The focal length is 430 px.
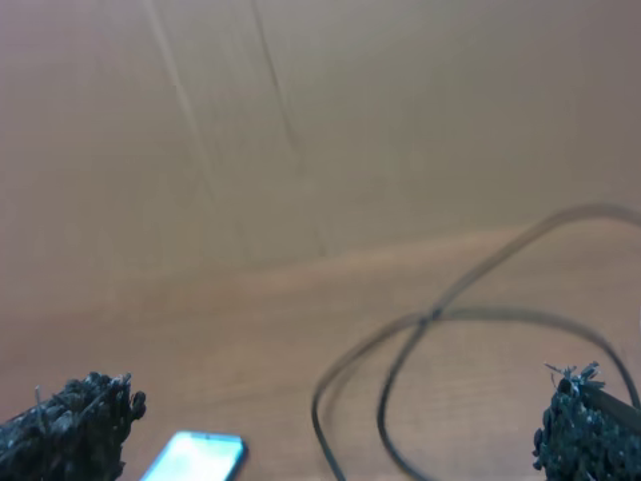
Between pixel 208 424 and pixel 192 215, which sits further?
pixel 192 215

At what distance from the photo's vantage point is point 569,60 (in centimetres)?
48.6

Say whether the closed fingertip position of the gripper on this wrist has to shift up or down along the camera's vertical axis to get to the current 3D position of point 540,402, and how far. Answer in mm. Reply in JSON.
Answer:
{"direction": "down", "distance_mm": 86}

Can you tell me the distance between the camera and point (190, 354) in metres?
0.512

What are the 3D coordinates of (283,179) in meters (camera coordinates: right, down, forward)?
(-0.052, -0.088, 0.628)

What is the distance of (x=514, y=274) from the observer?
46.9 cm

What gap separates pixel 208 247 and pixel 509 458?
536 millimetres

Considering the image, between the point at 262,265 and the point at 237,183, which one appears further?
the point at 262,265

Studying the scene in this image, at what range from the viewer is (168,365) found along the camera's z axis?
1.653 ft

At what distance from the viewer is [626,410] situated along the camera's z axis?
2.84 inches

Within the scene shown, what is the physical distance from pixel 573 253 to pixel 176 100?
21.52 inches

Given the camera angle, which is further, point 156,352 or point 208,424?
point 156,352

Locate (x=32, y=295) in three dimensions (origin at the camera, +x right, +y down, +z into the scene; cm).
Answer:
(-53.3, 10.3, 82.7)

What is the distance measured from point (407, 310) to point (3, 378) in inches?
21.29

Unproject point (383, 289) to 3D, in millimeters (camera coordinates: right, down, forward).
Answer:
(77, 59, 522)

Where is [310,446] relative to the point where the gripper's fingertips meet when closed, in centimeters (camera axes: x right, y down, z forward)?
(-1.2, 12.7, 24.5)

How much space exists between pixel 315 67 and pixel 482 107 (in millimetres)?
217

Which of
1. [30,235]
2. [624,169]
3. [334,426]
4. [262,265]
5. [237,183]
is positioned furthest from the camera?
[30,235]

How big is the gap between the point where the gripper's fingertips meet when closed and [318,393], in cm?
31.4

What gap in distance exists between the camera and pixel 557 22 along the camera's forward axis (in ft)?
1.551

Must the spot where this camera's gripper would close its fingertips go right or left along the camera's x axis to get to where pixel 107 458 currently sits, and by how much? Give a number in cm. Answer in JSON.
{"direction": "left", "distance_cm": 4.7}

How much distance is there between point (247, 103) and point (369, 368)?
38.7cm

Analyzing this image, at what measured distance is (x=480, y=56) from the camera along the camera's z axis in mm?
505

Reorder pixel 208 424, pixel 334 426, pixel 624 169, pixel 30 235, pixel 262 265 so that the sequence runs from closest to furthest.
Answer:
1. pixel 334 426
2. pixel 208 424
3. pixel 624 169
4. pixel 262 265
5. pixel 30 235

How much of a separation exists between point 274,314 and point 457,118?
0.338 m

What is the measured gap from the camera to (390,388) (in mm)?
370

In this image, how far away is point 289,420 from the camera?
0.371m
